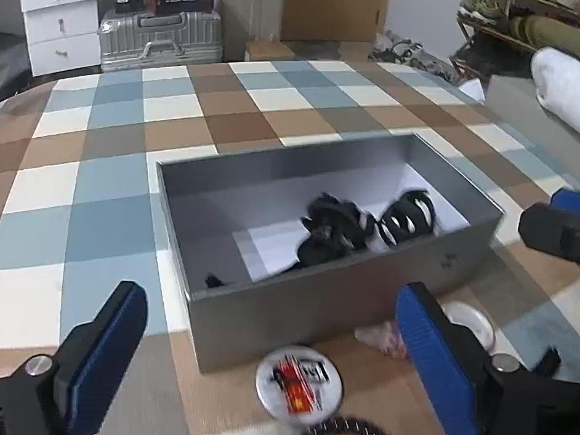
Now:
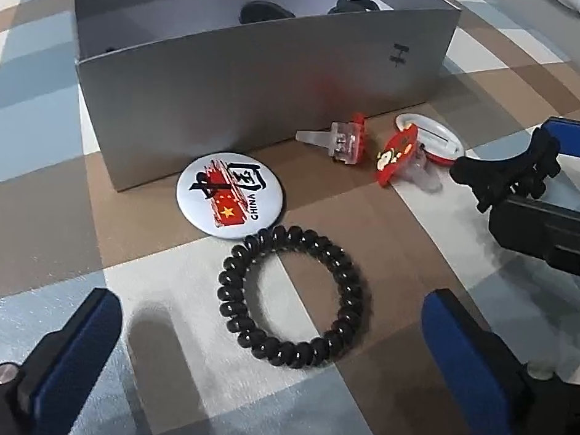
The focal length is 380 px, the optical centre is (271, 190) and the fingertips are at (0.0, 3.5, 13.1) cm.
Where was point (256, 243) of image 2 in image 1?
[320, 430]
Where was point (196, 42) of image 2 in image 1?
[285, 284]
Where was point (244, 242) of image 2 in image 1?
[311, 429]
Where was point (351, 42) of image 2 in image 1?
[408, 262]
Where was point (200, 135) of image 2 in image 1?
[276, 335]
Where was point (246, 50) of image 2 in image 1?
[324, 284]
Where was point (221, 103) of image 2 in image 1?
[298, 316]
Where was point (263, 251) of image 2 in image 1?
[324, 434]
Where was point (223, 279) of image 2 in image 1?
out of view
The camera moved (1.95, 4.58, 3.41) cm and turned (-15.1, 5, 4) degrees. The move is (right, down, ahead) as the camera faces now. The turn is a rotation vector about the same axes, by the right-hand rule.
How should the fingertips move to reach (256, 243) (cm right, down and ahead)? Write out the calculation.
Same point in image 1: (320, 430)
Lens distortion: too large to triangulate
Depth: about 13.5 cm
Right of the camera = (x - centre x) * depth / focal length = (256 - 271) * 13.5 / 380 = -0.5 cm
Down from the camera = (y - centre y) * depth / focal length = (243 - 190) * 13.5 / 380 = 1.9 cm
From the fingertips = (right, down, depth) - fingertips = (-0.5, 1.9, 13.5) - (0.0, 3.5, 13.1) = (-0.5, -1.6, 0.4) cm
Between the fingers? maybe
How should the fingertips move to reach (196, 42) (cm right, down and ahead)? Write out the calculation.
Same point in image 1: (285, 284)
Lens distortion: too large to triangulate
Depth: about 11.8 cm
Right of the camera: about -2.5 cm
Down from the camera: about -4.9 cm
From the fingertips = (right, down, depth) - fingertips = (-2.5, -4.9, 11.8) - (0.0, 3.5, 13.1) = (-2.5, -8.4, -1.3) cm
Between the fingers? no
